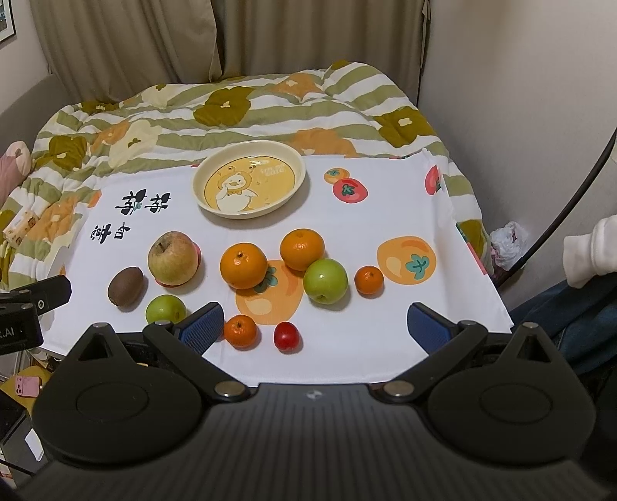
Query: Pick the item nearer the photo's right edge: the red tomato seen at (286, 336) or the kiwi?
Result: the red tomato
Query: Is there more horizontal room between the kiwi and the left edge of the photo than between it and the right edge?
Result: no
